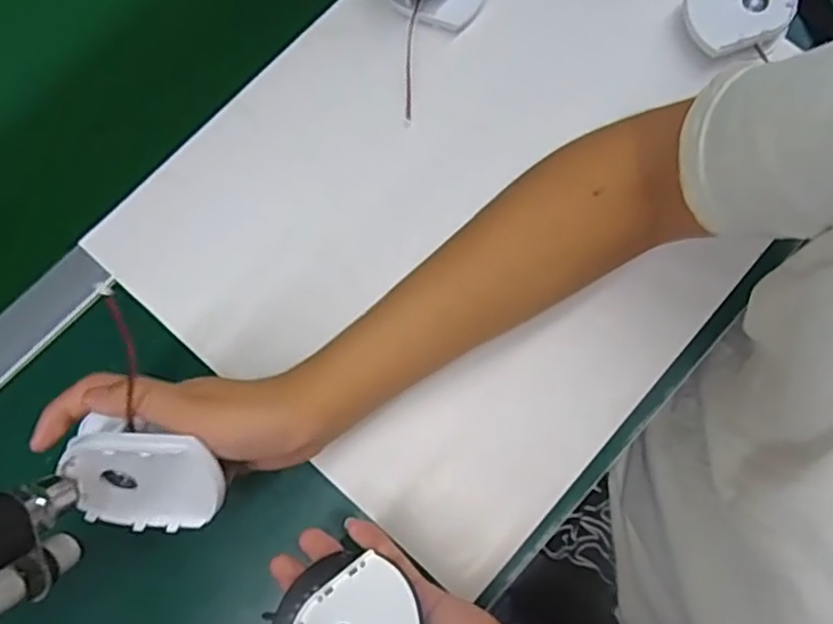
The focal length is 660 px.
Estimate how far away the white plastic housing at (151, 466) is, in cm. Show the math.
Opposite edges: (58, 460), (224, 500)
Physical size ≈ 9.2 cm
Size in the image = √((224 − 58)² + (500 − 460)²) = 171 px
Depth = focal length × physical size / size in the image = 660 × 9.2 / 171 = 35.5 cm
